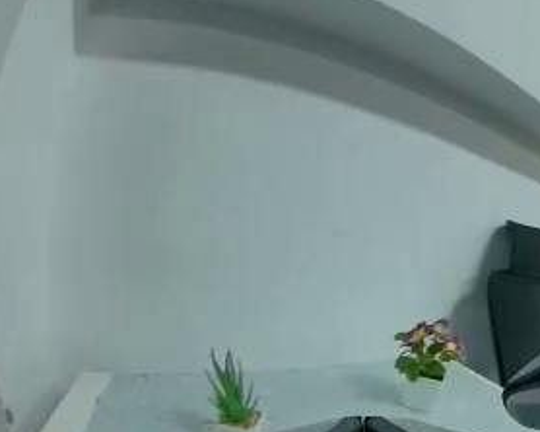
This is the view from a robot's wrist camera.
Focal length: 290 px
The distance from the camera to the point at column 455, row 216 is 680 mm.
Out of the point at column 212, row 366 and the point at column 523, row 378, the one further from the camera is the point at column 212, row 366.
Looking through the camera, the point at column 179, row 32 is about 566 mm away.
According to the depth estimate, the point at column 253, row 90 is 591 mm from the camera.
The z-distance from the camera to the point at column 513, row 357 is 546 mm.
